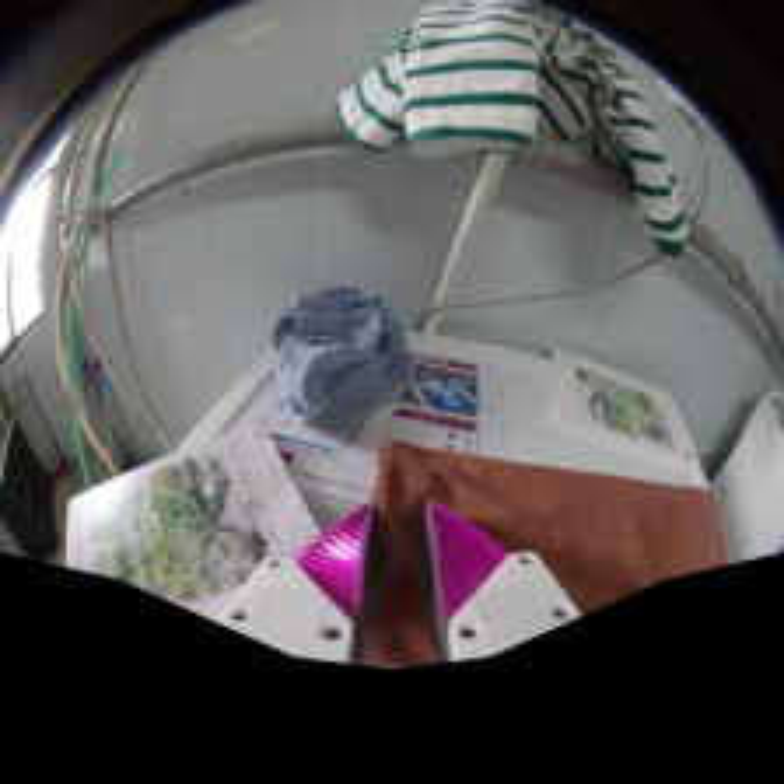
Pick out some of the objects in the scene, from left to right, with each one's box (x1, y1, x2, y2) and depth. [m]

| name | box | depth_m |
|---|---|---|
| white illustrated book | [66, 427, 318, 616] | 0.157 |
| blue crumpled cloth | [273, 287, 413, 438] | 0.276 |
| metal pipe | [424, 154, 508, 332] | 0.201 |
| white illustrated book | [553, 350, 700, 472] | 0.306 |

